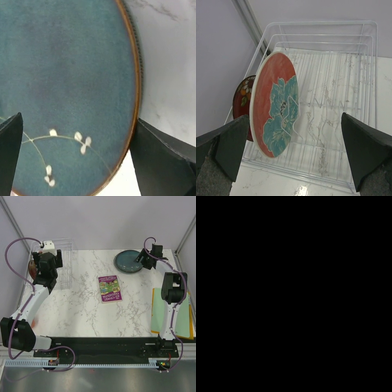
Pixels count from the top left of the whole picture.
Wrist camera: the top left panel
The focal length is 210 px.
(1) How far is the teal plate at [51, 67] beyond where the jaws currently end, along the gripper axis? [m] Answer in a sentence.
Solution: The approach-axis offset between the TCP and the teal plate at [51, 67] is 0.068 meters.
(2) What lateral offset separates the teal plate at [51, 67] from the gripper's fingertips? [m] Answer in a sentence.
Solution: The TCP must translate sideways to align with the teal plate at [51, 67], by 0.022 meters to the left.
